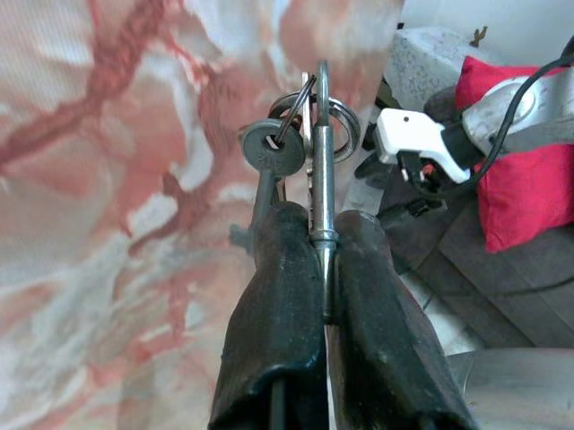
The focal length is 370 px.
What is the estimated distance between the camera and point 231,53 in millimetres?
167

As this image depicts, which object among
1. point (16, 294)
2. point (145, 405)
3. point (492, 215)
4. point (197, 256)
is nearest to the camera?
point (16, 294)

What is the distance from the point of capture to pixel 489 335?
3.014ft

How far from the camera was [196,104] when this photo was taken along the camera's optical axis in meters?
0.17

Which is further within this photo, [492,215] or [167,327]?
[492,215]

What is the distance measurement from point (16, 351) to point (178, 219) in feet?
0.36

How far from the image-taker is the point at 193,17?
14.6 cm

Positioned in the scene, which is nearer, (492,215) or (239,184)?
(239,184)

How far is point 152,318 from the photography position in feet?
0.84

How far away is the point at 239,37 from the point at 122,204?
0.322ft

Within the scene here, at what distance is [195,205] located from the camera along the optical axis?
21.4cm

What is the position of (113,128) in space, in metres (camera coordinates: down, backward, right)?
(-0.038, -0.153, -0.075)

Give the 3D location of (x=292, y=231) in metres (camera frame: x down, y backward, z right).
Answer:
(0.003, -0.086, 0.001)

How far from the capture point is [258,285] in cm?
6.9

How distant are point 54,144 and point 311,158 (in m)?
0.11

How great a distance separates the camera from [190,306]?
0.28 m

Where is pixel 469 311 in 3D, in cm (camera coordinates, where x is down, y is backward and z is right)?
(24.4, -93.3, 46.3)

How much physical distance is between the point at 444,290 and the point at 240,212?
0.88 metres

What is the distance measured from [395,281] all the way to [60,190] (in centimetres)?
14.7

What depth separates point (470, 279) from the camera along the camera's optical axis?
34.54 inches

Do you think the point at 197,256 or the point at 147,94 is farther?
the point at 197,256

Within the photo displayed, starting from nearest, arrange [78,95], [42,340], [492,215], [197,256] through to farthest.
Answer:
[78,95]
[42,340]
[197,256]
[492,215]

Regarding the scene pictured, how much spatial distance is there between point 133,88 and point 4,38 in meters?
0.04
